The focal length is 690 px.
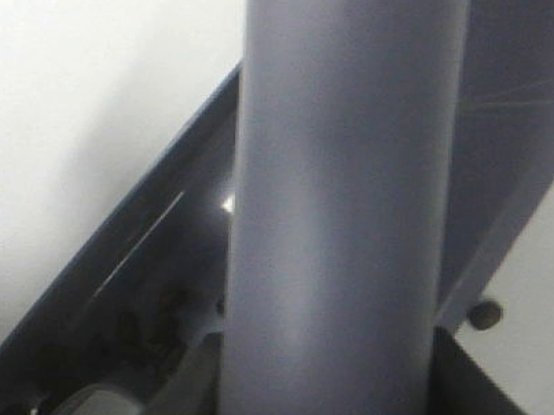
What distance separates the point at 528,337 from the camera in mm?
210

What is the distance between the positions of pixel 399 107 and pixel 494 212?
0.431ft

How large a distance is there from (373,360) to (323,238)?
18 mm

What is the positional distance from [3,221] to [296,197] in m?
0.191

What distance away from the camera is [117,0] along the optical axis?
0.247 meters

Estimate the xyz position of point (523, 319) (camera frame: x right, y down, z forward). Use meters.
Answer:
(0.077, 0.035, 0.210)

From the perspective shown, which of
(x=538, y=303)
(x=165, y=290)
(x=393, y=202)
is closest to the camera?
(x=393, y=202)

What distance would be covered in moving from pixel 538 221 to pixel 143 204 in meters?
0.131

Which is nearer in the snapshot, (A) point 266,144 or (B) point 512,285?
(A) point 266,144

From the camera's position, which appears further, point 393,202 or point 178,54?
point 178,54

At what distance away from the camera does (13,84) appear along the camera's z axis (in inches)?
10.04

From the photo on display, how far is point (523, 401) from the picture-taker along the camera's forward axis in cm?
21.1

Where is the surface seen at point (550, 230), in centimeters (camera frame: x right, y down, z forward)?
(8.5, 0.7, 20.9)

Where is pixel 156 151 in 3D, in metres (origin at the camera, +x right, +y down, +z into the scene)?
(-0.042, -0.019, 0.243)

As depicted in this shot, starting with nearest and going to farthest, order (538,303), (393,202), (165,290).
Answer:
(393,202)
(538,303)
(165,290)

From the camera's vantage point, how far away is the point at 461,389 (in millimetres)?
93

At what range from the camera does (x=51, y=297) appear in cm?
24.7

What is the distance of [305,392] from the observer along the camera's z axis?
0.301 feet

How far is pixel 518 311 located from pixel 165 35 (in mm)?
150

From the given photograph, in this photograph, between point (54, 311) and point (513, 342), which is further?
point (54, 311)

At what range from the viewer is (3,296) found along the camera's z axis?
0.833 ft

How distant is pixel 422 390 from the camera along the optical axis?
0.093 metres
